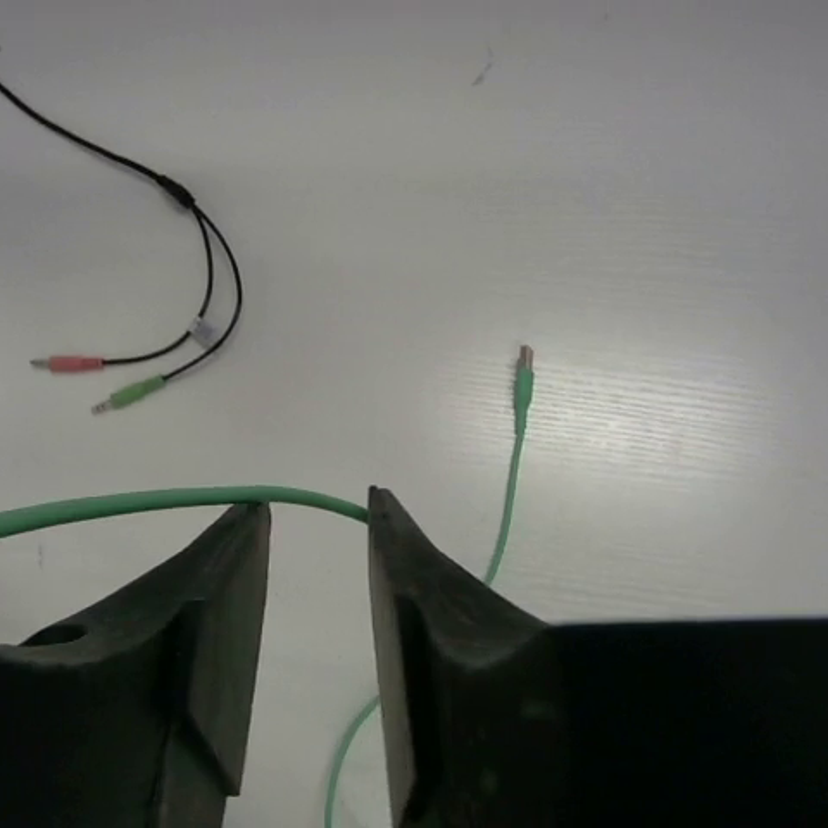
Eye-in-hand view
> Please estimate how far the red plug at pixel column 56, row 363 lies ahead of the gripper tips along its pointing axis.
21.1 cm
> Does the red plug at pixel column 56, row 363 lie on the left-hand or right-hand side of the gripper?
Left
